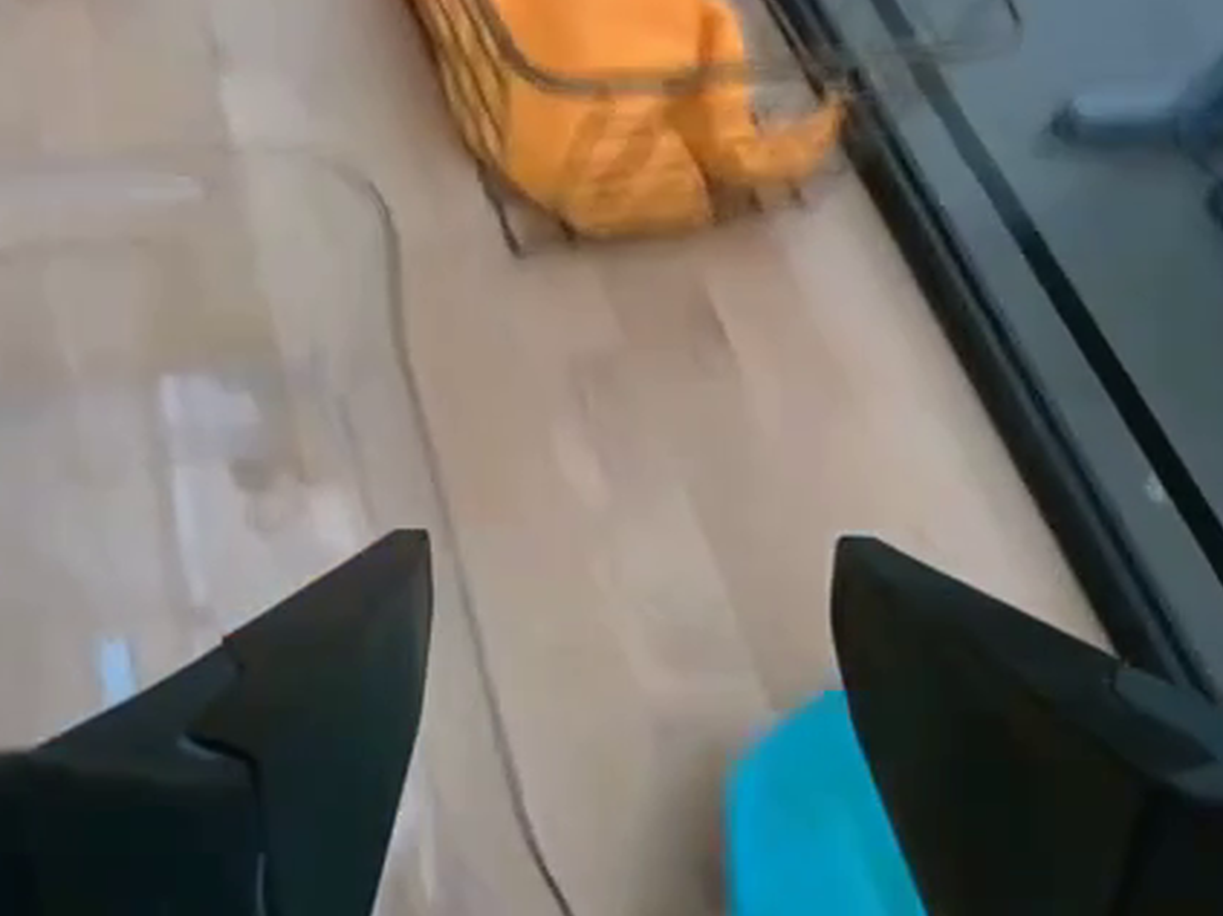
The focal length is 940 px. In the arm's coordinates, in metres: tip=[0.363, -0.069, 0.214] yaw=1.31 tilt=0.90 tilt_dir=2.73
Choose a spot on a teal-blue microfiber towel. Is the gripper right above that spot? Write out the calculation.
Teal-blue microfiber towel: at (813, 848)
Spot straight below the gripper: (453, 807)
Error right in the picture ≈ 0.104 m
Error up in the picture ≈ -0.014 m
Picture right, in the arm's axes = (cos(yaw), sin(yaw)) = (cos(1.31), sin(1.31)) = (0.258, 0.966)
Picture up, in the arm's axes = (-sin(yaw), cos(yaw)) = (-0.966, 0.258)
Move = error right · picture right + error up · picture up = 0.104 · (0.258, 0.966) + (-0.014) · (-0.966, 0.258) = (0.040, 0.097) m
New position = tip + move = (0.363, -0.069) + (0.040, 0.097) = (0.403, 0.028) m
Distance to move = √(0.040² + 0.097²) = 0.105 m
Lined up (within 0.02 m)? 0.105 ≥ 0.02, so no
